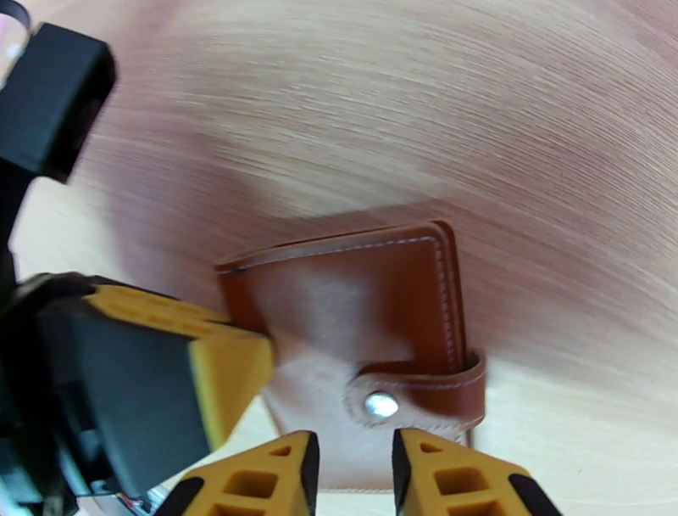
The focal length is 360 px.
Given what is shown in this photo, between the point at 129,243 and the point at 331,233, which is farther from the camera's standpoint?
the point at 129,243

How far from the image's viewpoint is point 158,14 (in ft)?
0.339

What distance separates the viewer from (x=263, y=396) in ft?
0.438

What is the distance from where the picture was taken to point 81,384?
0.227ft

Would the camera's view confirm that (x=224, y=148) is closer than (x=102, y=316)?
No

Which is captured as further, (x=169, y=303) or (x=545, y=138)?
(x=169, y=303)

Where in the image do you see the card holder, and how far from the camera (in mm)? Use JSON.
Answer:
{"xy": [356, 296], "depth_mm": 106}

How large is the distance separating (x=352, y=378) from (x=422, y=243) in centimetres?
5.2

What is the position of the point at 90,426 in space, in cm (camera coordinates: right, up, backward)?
(-7.5, -4.6, -7.1)

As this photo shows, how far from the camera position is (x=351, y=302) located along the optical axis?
0.108 m

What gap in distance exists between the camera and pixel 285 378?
12.5 centimetres

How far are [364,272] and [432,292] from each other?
0.020 m

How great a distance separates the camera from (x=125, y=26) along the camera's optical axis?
0.110m

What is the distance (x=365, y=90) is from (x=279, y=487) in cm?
10.3

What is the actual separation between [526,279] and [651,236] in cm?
4.7

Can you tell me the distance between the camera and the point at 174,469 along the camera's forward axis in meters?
0.082

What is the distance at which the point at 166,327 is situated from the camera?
8.6 cm

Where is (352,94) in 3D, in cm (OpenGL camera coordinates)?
(0.0, 5.0, -9.5)
